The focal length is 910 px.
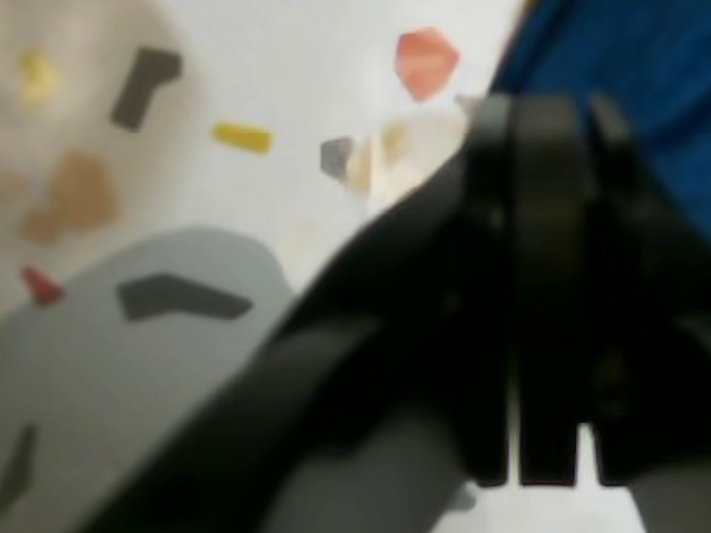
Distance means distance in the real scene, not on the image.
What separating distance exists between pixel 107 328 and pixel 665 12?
0.416 ft

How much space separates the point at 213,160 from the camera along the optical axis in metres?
0.158

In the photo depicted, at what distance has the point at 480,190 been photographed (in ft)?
0.331

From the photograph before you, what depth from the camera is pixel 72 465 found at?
0.146m

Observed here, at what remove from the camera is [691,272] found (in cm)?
8.3

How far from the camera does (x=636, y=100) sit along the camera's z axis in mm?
182

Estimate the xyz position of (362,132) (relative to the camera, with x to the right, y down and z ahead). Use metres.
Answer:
(0.002, -0.024, 0.166)

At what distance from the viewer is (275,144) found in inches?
6.34

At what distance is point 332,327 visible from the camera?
84 millimetres

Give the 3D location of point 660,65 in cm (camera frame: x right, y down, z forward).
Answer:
(6.5, -4.3, 18.4)

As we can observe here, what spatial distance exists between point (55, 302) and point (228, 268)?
0.026 m

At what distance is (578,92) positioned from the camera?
0.583ft

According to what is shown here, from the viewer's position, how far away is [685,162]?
0.184 meters

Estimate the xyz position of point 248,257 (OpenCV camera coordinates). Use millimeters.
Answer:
(-17, -2, 158)
